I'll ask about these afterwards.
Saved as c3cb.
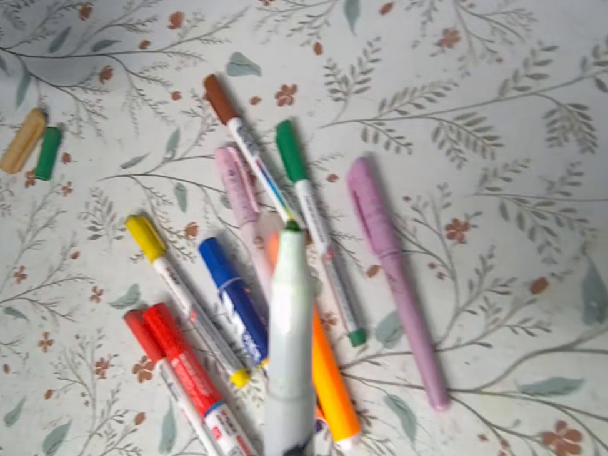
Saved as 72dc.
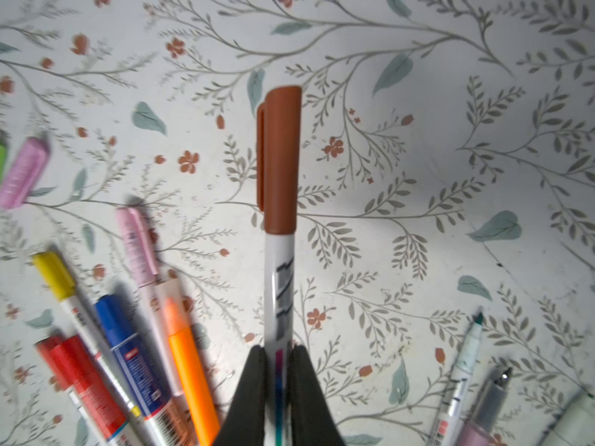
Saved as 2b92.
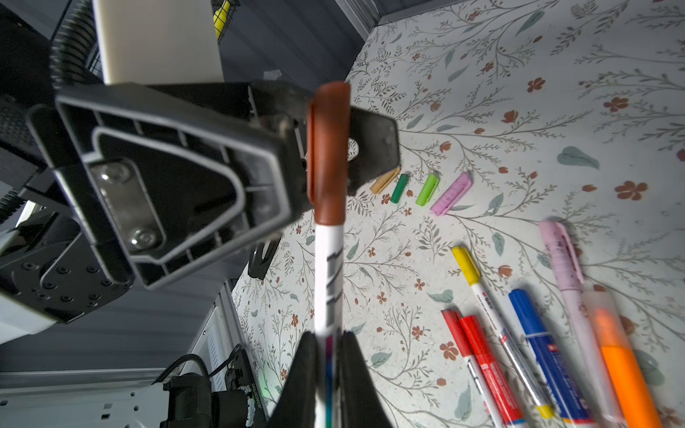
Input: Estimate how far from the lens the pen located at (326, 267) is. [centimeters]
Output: It's about 7.8 cm away.
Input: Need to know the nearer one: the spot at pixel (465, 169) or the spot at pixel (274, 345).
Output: The closer one is the spot at pixel (465, 169).
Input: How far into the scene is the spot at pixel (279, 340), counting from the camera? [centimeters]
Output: Roughly 42.9 cm.
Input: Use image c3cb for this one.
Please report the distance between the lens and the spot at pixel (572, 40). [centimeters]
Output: Depth: 24.2 cm.
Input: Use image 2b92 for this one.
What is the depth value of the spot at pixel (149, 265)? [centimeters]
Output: That's 8.2 cm.
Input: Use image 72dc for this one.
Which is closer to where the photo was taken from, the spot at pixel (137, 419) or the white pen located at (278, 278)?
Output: That's the white pen located at (278, 278).
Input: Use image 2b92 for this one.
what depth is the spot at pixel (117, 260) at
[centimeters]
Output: The depth is 9.6 cm.
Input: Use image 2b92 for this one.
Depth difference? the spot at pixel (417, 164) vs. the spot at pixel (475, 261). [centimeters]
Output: Just about 9.3 cm.
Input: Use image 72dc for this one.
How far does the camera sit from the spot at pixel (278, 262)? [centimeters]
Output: The spot at pixel (278, 262) sits about 7.7 cm away.
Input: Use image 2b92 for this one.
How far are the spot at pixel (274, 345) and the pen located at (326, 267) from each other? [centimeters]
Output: My estimate is 42.7 cm.
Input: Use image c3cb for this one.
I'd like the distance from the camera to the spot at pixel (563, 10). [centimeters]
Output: Close to 24.7 cm.
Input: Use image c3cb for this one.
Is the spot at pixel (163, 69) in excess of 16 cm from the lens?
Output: Yes
